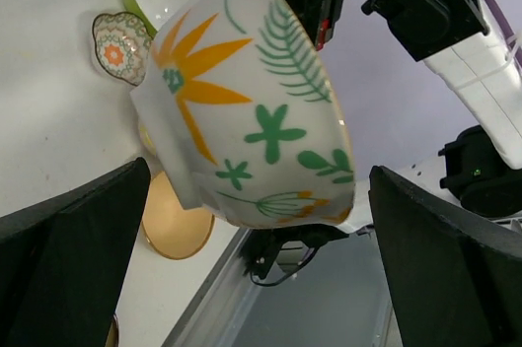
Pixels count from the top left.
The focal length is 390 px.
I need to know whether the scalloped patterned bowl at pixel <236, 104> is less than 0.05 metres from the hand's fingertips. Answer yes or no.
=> yes
